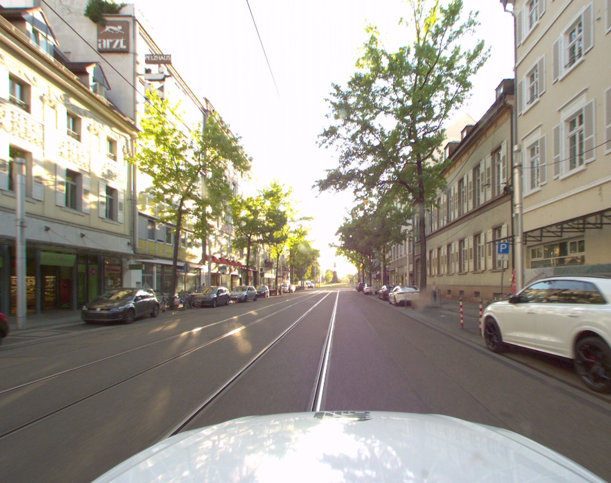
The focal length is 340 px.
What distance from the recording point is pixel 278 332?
10.6 meters

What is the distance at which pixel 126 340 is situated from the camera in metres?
9.67

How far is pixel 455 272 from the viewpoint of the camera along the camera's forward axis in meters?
25.8

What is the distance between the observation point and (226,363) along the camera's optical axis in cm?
660

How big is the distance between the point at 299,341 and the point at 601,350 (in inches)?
248

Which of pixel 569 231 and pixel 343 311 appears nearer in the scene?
pixel 569 231

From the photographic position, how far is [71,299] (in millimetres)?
19323

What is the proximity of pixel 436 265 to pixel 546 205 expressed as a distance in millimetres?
17271

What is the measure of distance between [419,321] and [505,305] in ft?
21.9

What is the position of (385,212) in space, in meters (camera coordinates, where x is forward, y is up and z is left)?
(33.79, 2.76, -8.09)

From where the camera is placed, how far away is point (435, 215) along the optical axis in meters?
27.8

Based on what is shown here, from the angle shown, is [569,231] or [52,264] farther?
[52,264]

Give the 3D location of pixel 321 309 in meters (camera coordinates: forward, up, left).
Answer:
(19.40, -3.88, -1.03)

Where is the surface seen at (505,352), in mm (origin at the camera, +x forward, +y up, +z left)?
(7087, -2443, -4494)

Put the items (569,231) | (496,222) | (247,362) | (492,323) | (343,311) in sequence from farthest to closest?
(496,222) → (343,311) → (569,231) → (492,323) → (247,362)

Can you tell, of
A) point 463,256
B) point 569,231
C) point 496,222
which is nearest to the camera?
point 569,231

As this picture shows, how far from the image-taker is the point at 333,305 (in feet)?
76.1

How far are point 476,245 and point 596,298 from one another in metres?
19.1

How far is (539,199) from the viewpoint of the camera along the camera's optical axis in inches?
587

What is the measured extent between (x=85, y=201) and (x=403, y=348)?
64.4 feet

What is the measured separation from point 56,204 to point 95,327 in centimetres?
794

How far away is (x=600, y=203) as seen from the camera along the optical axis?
11.2m

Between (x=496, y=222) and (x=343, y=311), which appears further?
(x=496, y=222)
